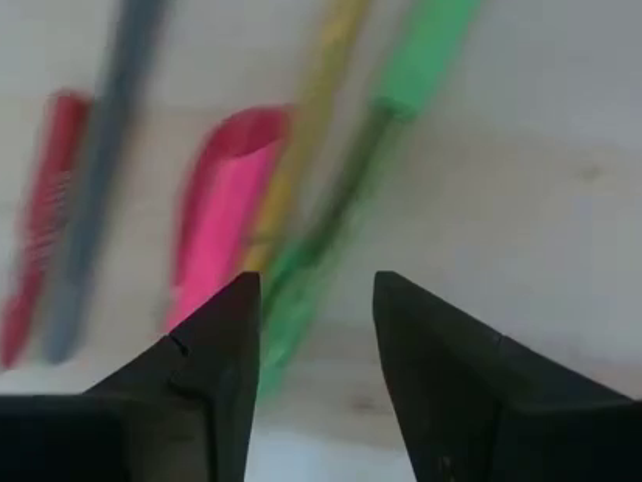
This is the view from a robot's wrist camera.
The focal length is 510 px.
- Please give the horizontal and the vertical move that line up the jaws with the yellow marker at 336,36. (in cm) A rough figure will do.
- About 0cm right and 5cm up.
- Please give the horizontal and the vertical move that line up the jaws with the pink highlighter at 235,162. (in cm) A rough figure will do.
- About 2cm left and 2cm up.
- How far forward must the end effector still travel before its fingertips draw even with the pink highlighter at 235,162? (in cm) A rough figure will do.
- Roughly 2cm.
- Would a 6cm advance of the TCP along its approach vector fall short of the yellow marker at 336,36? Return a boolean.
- false
